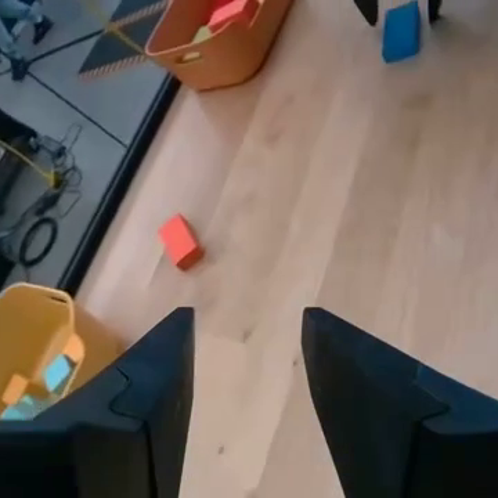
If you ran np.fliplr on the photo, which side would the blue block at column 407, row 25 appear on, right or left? left
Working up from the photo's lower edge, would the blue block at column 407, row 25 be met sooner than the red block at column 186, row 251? no
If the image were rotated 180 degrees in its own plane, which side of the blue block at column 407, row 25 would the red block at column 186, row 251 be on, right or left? right
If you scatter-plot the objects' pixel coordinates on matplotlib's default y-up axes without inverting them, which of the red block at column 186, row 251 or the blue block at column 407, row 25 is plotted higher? the red block
